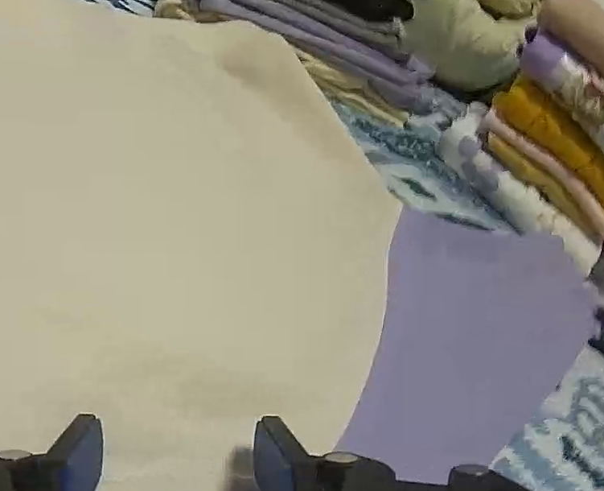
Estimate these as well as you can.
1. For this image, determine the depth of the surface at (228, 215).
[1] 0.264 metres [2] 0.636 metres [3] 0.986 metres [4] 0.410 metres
1
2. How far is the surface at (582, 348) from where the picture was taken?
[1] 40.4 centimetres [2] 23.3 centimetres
1
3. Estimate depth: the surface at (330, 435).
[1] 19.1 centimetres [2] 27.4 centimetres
1
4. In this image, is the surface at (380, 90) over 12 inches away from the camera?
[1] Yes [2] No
1
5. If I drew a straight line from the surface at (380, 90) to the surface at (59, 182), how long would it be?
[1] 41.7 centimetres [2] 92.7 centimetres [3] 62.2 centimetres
1
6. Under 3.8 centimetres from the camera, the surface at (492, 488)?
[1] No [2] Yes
1
